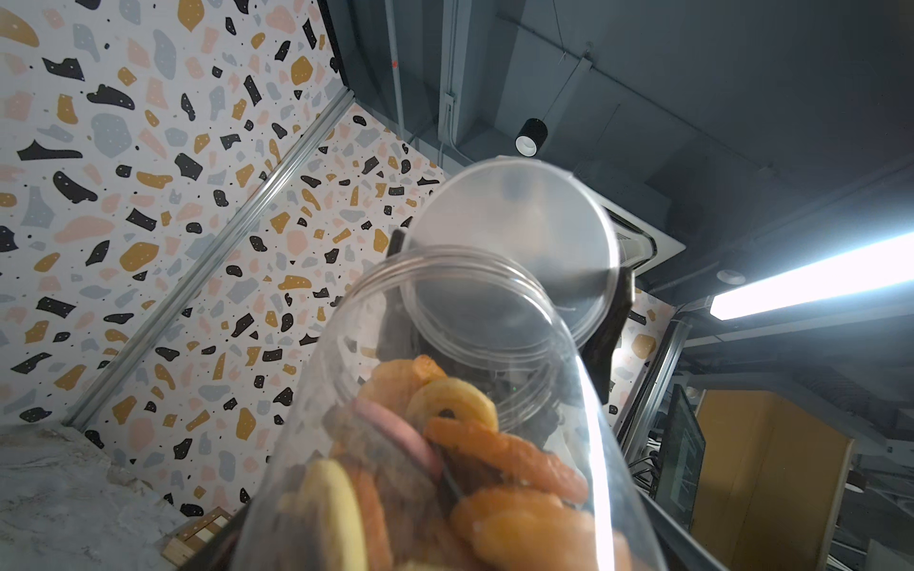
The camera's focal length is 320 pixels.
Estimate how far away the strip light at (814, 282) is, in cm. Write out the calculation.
True size ≈ 5.2 cm
Endpoints: (809, 264), (820, 300)
Size in the image = √((820 − 809)² + (300 − 264)²) = 38 px
Depth = focal length × true size / size in the image = 320 × 5.2 / 38 = 43.8 cm
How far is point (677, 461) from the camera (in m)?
0.62
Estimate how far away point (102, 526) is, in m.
0.48
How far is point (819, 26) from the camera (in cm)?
140.4
